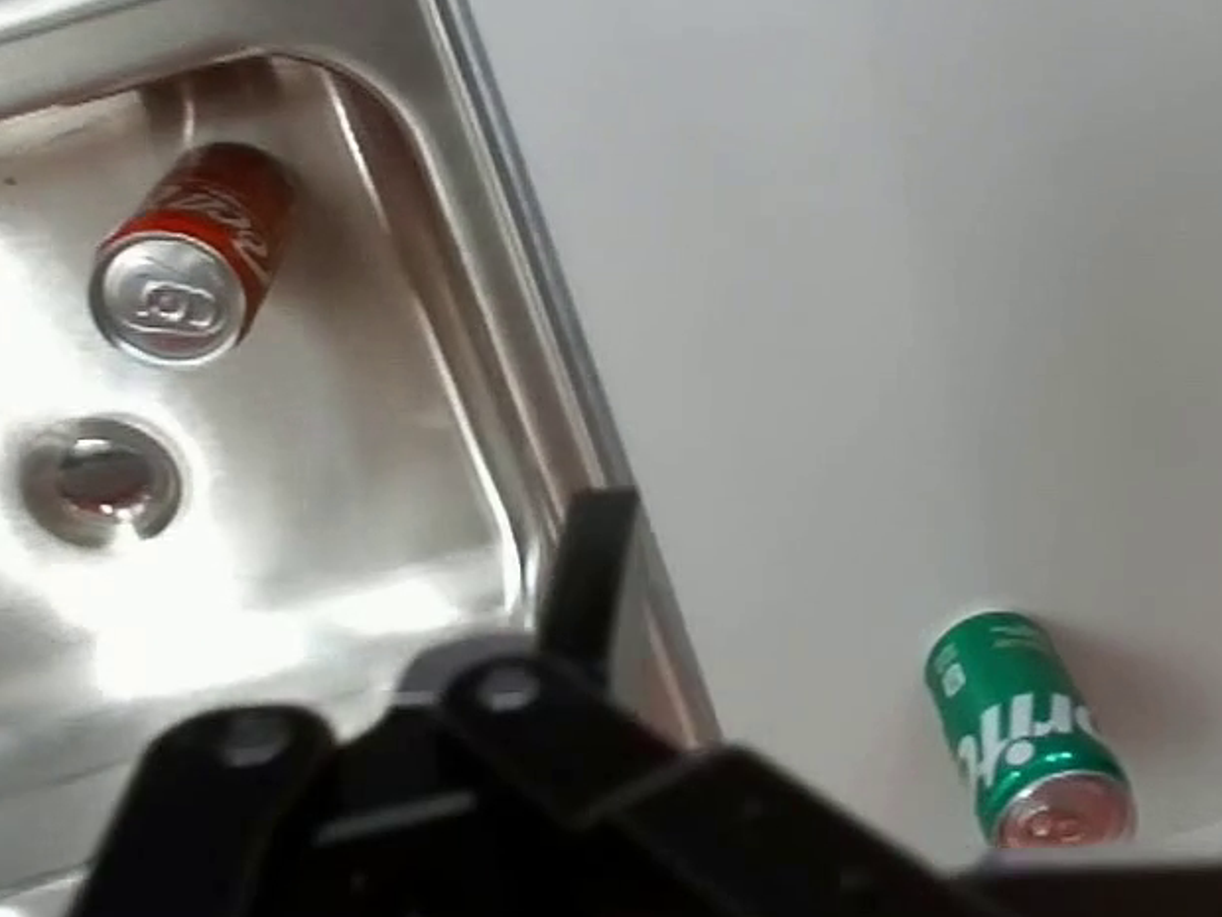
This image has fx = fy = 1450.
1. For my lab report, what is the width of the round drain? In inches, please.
2.7 in
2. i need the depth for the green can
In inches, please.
20.5 in
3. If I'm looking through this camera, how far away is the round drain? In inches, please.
25.6 in
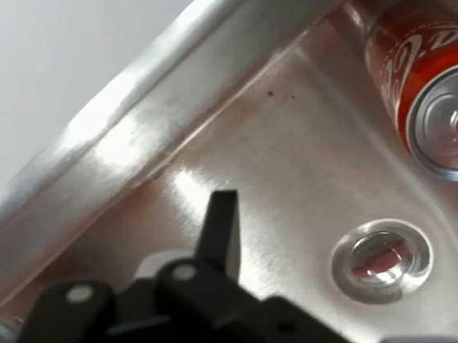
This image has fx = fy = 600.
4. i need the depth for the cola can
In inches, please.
9.3 in
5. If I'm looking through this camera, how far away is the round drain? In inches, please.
15.6 in
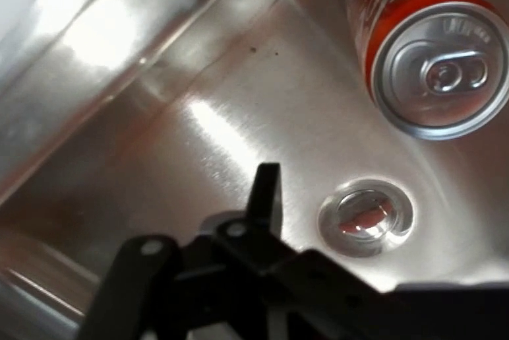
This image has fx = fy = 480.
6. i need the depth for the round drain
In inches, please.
13.1 in
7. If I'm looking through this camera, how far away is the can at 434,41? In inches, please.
6.8 in
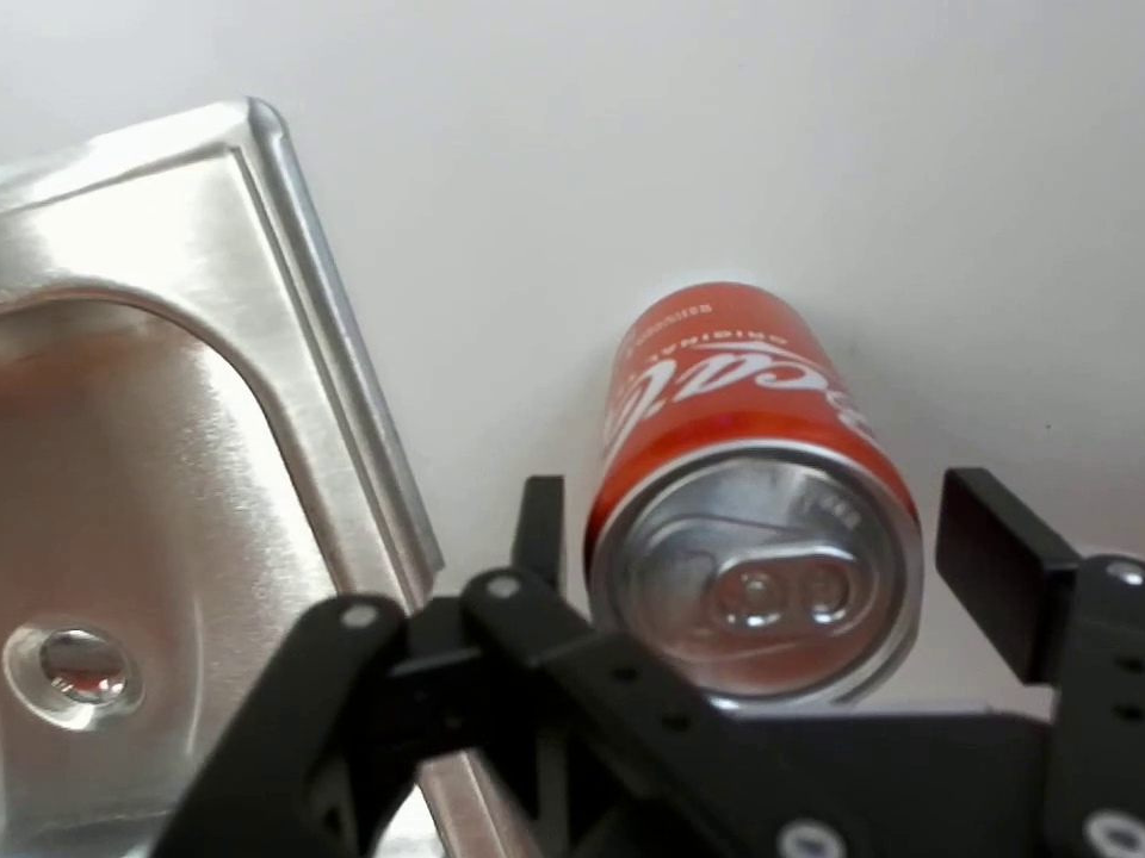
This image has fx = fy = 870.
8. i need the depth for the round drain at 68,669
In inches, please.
11.4 in
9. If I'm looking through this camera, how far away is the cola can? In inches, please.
5.6 in
